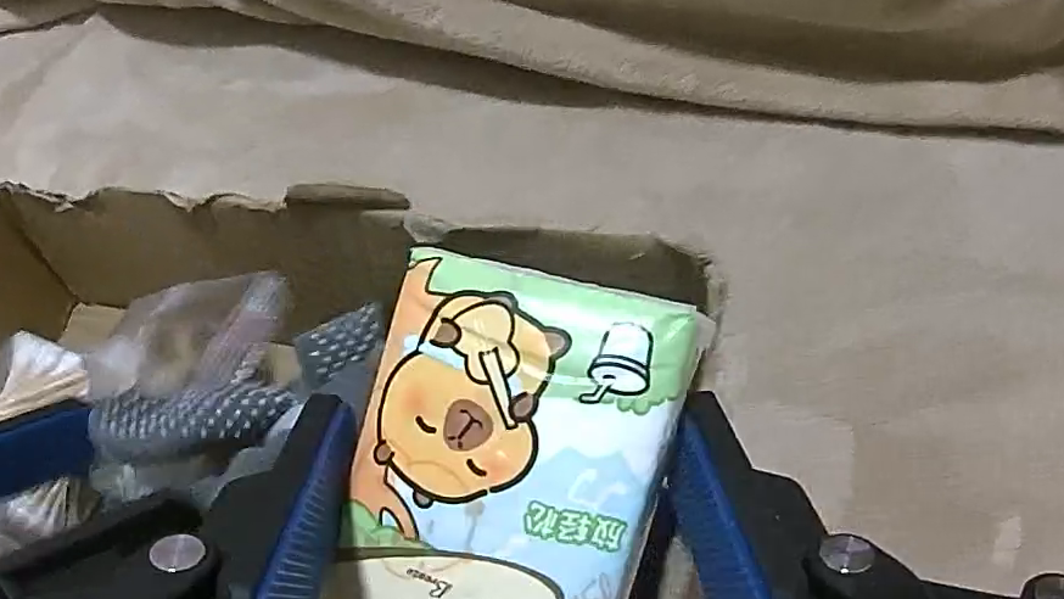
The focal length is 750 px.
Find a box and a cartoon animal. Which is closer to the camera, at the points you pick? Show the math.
Box: pixel (44, 264), depth ≈ 25.6 cm
Cartoon animal: pixel (457, 402), depth ≈ 10.5 cm
Depths: 10.5 < 25.6
Closer to the camera: cartoon animal
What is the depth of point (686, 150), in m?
0.27
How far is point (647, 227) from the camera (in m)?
0.26
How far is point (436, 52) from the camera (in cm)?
33.5
